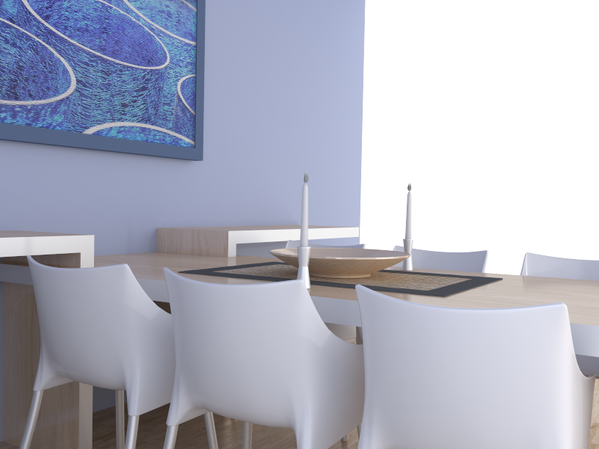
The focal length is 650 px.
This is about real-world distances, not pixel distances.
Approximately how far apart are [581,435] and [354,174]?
382cm

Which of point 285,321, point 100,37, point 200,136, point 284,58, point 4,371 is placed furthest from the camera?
point 284,58

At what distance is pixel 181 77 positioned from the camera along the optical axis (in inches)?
131

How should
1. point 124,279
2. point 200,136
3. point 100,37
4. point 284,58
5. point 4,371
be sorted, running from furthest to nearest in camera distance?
point 284,58 → point 200,136 → point 100,37 → point 4,371 → point 124,279

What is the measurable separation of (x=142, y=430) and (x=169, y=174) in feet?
4.18

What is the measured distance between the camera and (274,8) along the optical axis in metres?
4.08

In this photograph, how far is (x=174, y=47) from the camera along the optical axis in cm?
327

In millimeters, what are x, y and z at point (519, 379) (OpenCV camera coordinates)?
(414, 293, 1210)

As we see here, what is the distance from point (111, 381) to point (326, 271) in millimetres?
740

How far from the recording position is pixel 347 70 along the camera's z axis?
4.88 metres

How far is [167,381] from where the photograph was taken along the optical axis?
6.33ft

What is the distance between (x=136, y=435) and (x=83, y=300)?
0.41m

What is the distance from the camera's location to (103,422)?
2.87 metres

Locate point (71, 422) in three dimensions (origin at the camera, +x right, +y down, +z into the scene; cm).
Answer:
(-83, 72, 240)

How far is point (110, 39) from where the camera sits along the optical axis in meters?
2.94

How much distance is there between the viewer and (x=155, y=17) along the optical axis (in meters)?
3.16

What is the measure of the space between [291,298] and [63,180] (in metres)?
1.71

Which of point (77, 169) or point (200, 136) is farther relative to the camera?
point (200, 136)

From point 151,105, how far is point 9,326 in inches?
47.3

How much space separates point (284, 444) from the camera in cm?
262

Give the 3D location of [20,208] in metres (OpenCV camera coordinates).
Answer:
(-1.12, -0.06, 2.67)

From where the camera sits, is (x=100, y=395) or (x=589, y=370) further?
(x=100, y=395)

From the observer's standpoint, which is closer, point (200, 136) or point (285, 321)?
point (285, 321)
